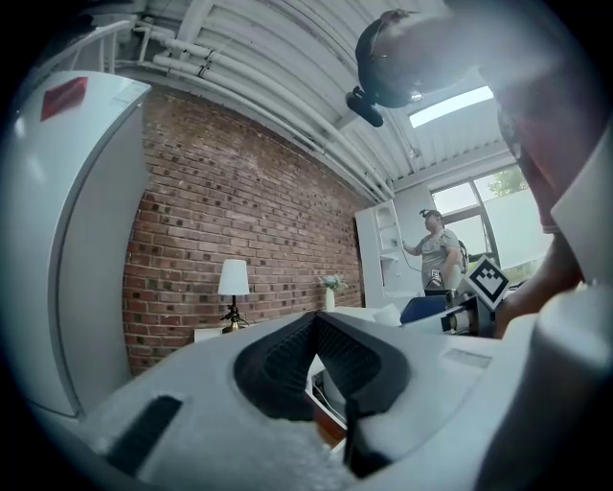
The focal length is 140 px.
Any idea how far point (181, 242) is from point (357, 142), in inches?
~93.9 in
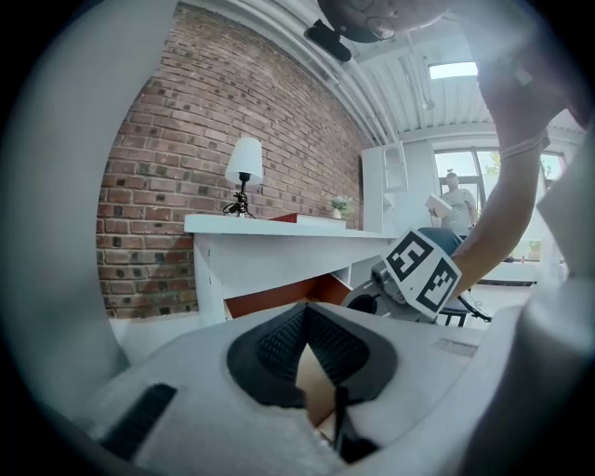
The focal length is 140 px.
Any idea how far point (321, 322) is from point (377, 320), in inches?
~1.6 in
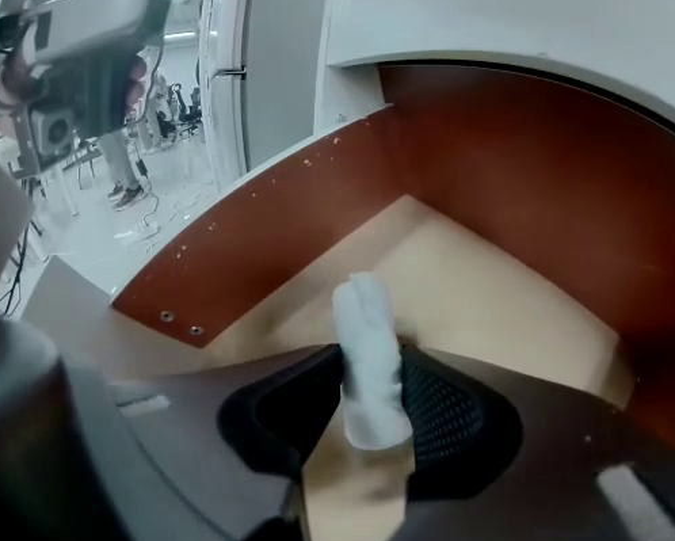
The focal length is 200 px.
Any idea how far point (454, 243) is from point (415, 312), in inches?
~2.8 in
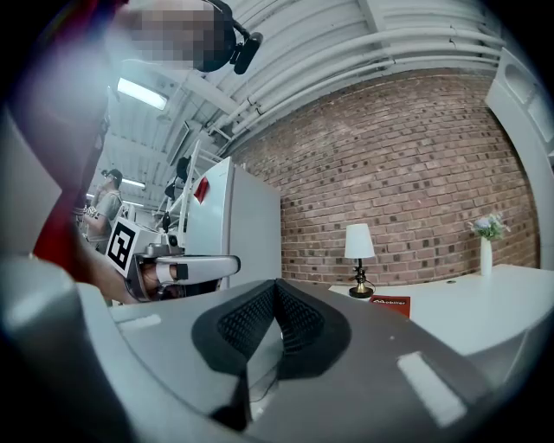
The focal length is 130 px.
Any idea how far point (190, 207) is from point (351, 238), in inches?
~43.1 in
